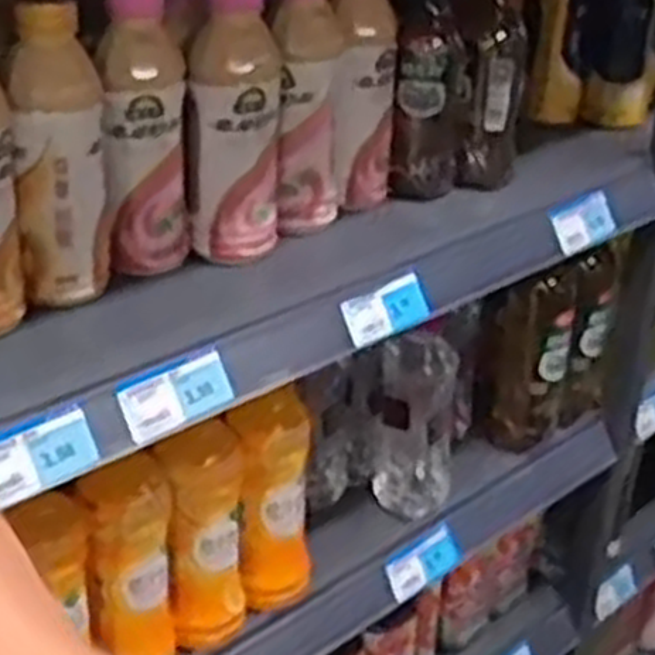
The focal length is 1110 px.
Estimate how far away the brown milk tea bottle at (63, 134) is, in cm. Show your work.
Endpoints: (46, 0), (75, 305)
True size ≈ 20.1 cm
Apparent size = sqrt((75 - 46)^2 + (305 - 0)^2) = 306 px
Distance = focal length * true size / apparent size = 1110 * 20.1 / 306 = 72.9 cm
